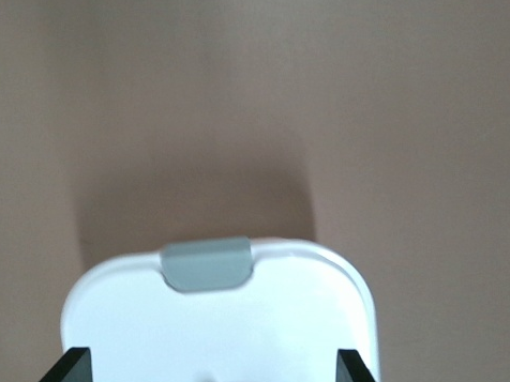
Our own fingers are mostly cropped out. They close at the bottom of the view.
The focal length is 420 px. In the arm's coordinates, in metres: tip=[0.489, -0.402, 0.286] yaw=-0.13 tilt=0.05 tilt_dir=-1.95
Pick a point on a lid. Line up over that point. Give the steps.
Lid: at (213, 337)
Going straight down, the gripper lands at: (228, 276)
Gap right in the image ≈ -0.012 m
Gap up in the image ≈ -0.049 m
Image right, in the arm's axes = (cos(yaw), sin(yaw)) = (cos(-0.13), sin(-0.13)) = (0.992, -0.130)
Image up, in the arm's axes = (-sin(yaw), cos(yaw)) = (0.130, 0.992)
Move = gap right · image right + gap up · image up = -0.012 · (0.992, -0.130) + (-0.049) · (0.130, 0.992) = (-0.018, -0.047) m
New position = tip + move = (0.489, -0.402) + (-0.018, -0.047) = (0.471, -0.449) m
Length of the move = √((-0.018)² + (-0.047)²) = 0.050 m
Lined up before the move (within 0.02 m)? 0.050 ≥ 0.02, so no
